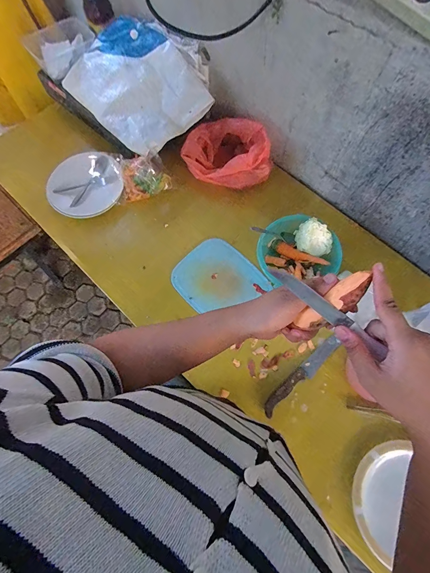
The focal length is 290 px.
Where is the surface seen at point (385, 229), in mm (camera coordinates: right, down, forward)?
(440, -148, 738)

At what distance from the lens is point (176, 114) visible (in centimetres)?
74.3

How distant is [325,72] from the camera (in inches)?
22.26

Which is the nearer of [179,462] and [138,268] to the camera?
[179,462]

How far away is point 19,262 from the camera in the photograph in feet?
4.991

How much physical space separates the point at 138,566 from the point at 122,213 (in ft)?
2.415

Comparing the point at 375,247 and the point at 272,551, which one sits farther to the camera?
the point at 375,247

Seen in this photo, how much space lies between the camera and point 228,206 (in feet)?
2.564

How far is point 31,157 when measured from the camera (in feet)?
2.840

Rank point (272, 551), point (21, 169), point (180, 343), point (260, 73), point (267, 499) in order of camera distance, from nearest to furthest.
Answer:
point (272, 551), point (267, 499), point (180, 343), point (260, 73), point (21, 169)

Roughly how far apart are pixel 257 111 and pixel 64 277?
1257mm

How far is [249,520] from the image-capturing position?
0.675ft

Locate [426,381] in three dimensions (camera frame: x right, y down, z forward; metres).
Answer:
(0.196, 0.088, 0.265)

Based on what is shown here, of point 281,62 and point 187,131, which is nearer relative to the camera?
point 281,62

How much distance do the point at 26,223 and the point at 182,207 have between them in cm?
67.3

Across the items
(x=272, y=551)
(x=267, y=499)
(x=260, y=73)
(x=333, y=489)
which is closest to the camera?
(x=272, y=551)

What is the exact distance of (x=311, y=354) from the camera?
0.648 metres

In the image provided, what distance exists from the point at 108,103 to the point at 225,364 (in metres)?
0.731

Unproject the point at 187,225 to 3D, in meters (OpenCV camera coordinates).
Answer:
(-0.074, -0.163, 0.768)

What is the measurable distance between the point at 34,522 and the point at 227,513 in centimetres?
12.3

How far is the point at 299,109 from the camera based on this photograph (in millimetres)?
668

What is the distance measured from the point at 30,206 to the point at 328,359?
865mm

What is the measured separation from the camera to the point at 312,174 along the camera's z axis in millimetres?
787
